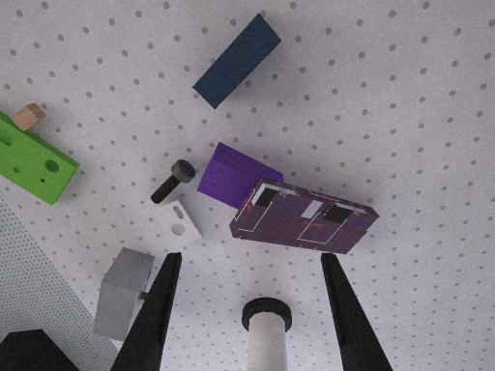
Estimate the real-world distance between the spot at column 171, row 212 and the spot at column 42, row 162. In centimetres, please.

18

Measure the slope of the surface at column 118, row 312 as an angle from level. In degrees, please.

0

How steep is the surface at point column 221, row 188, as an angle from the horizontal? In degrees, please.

0

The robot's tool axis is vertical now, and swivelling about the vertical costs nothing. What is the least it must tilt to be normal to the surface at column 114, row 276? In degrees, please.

90

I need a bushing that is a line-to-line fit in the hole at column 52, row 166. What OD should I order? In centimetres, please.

2

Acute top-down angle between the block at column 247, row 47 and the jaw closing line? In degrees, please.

44

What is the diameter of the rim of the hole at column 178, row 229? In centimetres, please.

2

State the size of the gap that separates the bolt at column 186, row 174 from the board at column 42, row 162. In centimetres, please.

11

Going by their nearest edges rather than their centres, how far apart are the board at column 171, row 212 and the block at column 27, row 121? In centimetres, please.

18

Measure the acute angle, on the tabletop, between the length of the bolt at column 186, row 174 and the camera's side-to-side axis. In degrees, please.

46

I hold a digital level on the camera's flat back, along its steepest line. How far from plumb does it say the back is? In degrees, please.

60

